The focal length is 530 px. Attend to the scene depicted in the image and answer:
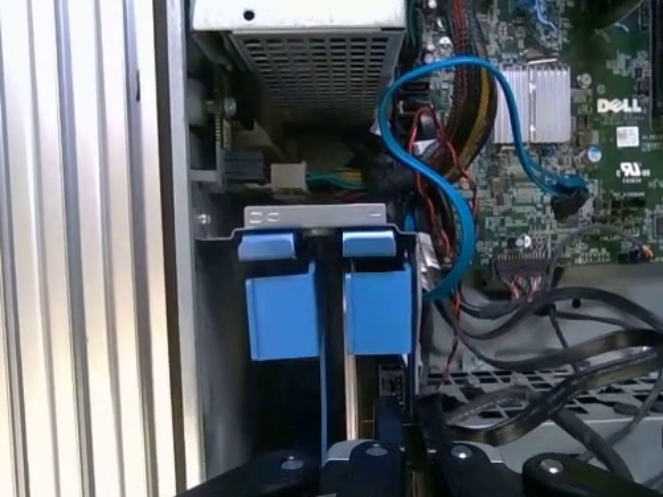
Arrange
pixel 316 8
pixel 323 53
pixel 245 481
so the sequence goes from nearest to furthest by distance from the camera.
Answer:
pixel 245 481 → pixel 316 8 → pixel 323 53

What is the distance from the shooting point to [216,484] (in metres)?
0.097

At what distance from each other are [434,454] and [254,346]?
7.3cm

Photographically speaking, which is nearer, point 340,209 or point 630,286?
point 340,209

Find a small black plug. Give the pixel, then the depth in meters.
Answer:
(391, 385), 0.169 meters

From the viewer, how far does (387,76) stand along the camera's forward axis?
0.198m

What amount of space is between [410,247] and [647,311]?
21.9cm

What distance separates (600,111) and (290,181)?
0.642 ft

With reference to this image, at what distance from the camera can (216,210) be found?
0.560 feet

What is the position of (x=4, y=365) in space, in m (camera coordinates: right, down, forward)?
(-0.198, 0.071, 0.326)

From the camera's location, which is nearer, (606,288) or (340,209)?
(340,209)

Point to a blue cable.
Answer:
[422,171]

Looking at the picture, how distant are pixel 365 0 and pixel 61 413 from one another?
0.988ft

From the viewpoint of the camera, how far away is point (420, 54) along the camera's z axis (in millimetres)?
280

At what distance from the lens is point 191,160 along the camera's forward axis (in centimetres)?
15.7

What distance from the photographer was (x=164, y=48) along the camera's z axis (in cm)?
15.1

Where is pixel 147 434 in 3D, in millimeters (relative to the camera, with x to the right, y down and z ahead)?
(-113, 114, 325)

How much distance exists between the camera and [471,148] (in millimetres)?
240

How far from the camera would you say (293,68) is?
187mm
